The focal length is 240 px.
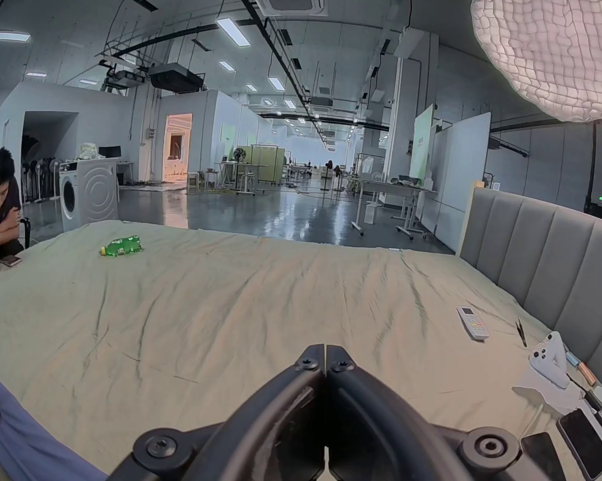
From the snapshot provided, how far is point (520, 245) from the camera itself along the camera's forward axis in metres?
0.573

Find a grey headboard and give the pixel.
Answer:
[579,286]

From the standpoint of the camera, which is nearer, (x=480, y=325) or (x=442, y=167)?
(x=480, y=325)

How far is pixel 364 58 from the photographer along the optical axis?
18.019 ft

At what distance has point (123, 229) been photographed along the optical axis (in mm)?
982

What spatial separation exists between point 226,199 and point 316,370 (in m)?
5.121

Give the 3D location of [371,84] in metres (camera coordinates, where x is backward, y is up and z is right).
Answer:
(-6.027, 4.739, 2.000)

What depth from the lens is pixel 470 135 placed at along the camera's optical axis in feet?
7.480

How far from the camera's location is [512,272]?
59.7 cm

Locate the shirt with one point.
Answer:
[32,459]

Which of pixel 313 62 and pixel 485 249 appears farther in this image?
pixel 313 62

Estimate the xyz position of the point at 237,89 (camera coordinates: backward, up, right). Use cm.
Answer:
(-663.2, 486.1, -214.4)

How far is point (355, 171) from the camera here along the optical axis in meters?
6.588

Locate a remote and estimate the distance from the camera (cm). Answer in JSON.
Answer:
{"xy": [473, 324], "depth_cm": 46.9}

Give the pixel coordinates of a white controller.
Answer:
(551, 359)

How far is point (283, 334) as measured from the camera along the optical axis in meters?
0.452

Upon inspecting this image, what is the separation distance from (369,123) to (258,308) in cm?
732.4

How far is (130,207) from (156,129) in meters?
4.058

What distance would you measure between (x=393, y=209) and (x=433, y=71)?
3.868m

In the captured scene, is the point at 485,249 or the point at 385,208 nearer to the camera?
the point at 485,249

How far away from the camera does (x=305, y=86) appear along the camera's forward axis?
6885 mm
